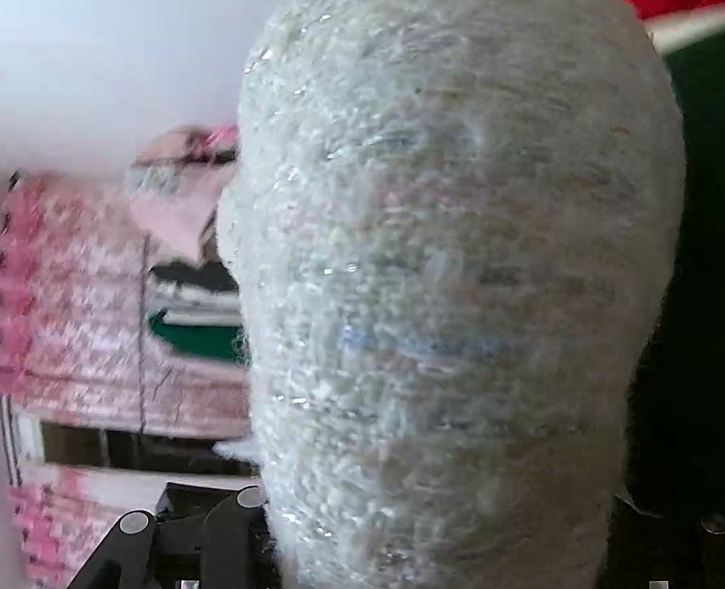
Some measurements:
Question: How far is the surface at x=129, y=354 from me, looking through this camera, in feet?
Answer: 8.0ft.

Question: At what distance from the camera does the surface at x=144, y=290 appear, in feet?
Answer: 8.0ft.

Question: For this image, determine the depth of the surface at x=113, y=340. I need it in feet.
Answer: 8.0ft.

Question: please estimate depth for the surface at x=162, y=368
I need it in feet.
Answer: 8.2ft.

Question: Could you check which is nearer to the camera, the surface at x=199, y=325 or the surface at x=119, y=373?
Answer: The surface at x=199, y=325.

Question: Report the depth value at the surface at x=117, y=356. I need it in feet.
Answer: 8.0ft.

